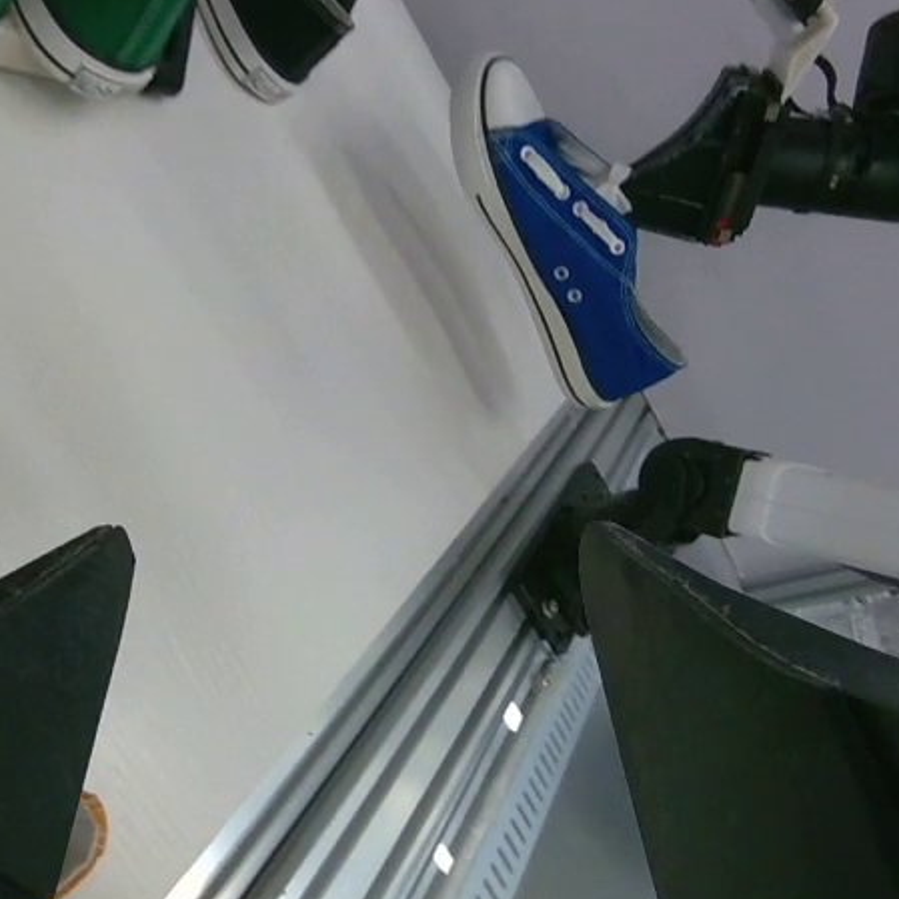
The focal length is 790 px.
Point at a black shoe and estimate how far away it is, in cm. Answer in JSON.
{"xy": [275, 3], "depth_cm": 49.3}
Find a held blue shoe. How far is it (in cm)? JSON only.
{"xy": [567, 263], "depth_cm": 51.6}
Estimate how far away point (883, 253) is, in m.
0.702
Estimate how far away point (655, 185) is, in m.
0.516
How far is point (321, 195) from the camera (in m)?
0.544
